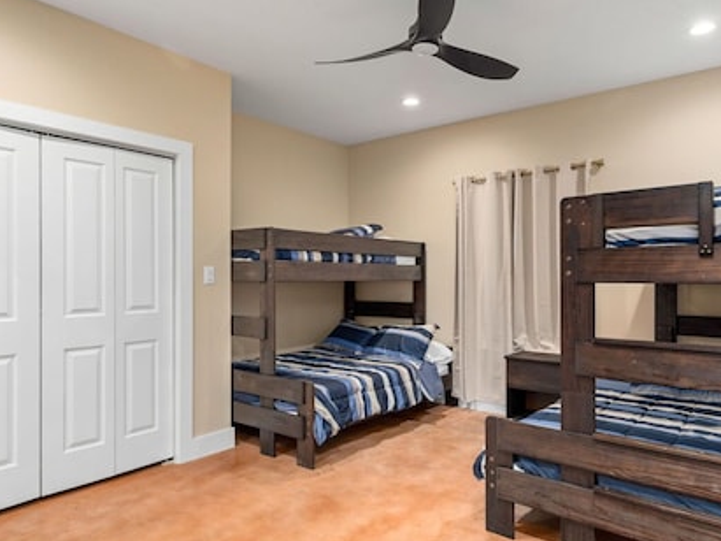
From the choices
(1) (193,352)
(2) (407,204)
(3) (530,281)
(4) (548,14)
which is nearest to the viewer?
(4) (548,14)

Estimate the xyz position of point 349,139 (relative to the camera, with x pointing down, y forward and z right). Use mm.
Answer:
(-1277, 5133, -85)

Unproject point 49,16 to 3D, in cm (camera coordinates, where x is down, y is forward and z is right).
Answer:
(-128, 278, -156)

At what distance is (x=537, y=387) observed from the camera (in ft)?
10.3

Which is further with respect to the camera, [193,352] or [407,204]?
[407,204]

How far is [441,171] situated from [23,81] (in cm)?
306

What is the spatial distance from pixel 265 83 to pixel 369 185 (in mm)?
1732

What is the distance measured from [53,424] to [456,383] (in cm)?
290

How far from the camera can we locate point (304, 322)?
488cm

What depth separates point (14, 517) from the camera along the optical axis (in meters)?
2.58

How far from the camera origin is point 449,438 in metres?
3.58

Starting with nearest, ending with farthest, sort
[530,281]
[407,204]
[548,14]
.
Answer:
[548,14], [530,281], [407,204]

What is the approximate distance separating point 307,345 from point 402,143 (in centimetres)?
210

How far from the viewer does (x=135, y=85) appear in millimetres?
3102

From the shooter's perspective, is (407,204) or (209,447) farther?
(407,204)

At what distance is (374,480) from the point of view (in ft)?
9.46

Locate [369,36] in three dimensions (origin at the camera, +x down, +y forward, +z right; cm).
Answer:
(-131, 292, 6)

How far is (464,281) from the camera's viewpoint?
4.39 metres

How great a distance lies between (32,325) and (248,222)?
6.44 ft

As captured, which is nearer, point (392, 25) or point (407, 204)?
point (392, 25)

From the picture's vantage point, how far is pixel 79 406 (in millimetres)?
2917

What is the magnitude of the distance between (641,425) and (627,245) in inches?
30.7

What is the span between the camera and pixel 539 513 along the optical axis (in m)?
2.43
